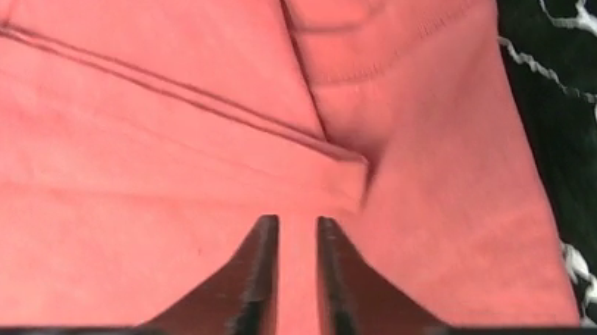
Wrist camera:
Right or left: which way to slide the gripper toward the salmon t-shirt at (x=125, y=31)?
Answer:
Left, that's it.
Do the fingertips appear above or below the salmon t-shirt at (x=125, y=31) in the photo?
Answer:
In the photo, the fingertips are below the salmon t-shirt at (x=125, y=31).
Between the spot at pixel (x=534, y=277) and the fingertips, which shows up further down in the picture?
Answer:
The spot at pixel (x=534, y=277) is further down in the picture.
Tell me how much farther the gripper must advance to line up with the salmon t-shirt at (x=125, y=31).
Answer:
The salmon t-shirt at (x=125, y=31): 10.3cm.
